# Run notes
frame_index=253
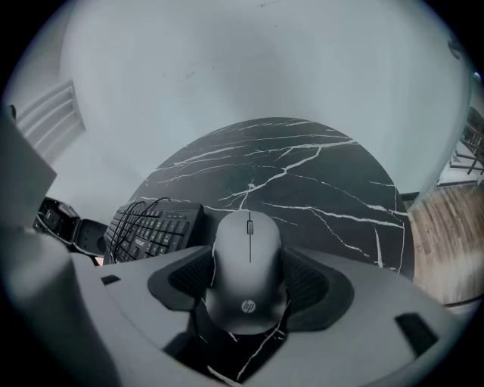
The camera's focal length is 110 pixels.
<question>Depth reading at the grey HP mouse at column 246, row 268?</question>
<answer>7.6 centimetres</answer>
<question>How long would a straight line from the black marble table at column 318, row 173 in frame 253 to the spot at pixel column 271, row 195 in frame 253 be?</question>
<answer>7.7 centimetres</answer>
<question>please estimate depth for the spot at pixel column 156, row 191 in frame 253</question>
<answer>30.9 centimetres</answer>
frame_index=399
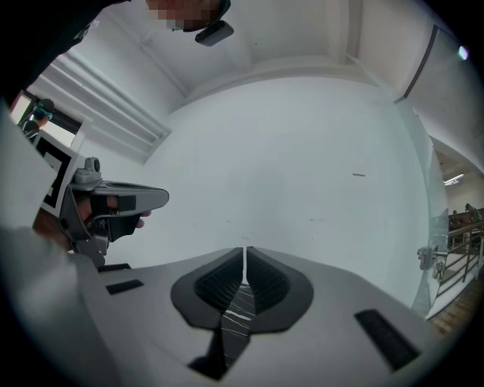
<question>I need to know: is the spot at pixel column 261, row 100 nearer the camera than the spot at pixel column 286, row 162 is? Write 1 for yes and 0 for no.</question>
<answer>0</answer>
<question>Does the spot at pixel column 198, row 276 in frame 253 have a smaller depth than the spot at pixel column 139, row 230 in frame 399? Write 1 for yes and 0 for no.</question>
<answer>1</answer>
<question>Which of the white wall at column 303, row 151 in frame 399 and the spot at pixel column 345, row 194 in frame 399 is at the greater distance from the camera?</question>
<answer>The white wall at column 303, row 151 in frame 399</answer>
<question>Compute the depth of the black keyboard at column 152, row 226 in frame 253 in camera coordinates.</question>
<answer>16.5 centimetres</answer>
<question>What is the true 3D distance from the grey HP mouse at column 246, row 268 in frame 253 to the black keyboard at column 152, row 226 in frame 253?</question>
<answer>18.5 centimetres</answer>
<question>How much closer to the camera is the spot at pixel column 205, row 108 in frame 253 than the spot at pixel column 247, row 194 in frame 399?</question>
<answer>27.1 centimetres</answer>
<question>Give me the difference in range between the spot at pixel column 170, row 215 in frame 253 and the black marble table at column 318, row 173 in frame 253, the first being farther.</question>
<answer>2.3 centimetres</answer>
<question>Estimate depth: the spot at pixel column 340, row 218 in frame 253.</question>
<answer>10.0 centimetres</answer>
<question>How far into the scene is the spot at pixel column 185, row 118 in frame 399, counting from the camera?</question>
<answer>115.7 centimetres</answer>
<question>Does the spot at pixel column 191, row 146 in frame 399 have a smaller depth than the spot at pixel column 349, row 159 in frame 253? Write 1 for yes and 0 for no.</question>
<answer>0</answer>
